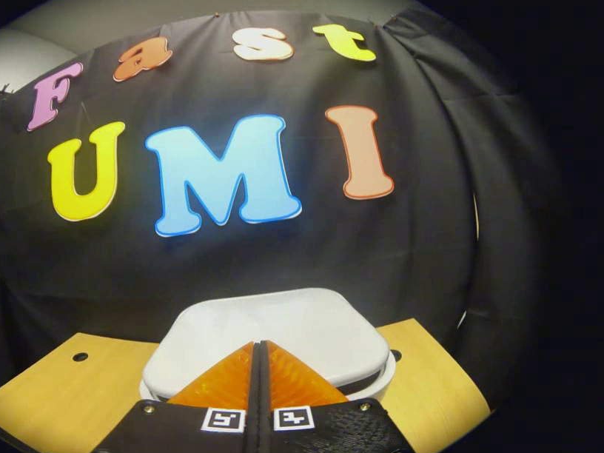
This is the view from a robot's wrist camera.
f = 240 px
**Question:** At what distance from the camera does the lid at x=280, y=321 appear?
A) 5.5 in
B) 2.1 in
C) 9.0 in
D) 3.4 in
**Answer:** C

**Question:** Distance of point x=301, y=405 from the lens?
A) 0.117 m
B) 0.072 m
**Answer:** B

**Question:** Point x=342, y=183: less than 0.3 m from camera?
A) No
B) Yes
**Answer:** A

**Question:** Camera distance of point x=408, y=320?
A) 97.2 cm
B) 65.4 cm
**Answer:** B

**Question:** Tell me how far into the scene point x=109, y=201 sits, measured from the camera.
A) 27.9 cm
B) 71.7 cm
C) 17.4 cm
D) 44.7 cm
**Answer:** D

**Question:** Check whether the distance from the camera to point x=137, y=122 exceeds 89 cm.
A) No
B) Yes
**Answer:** A

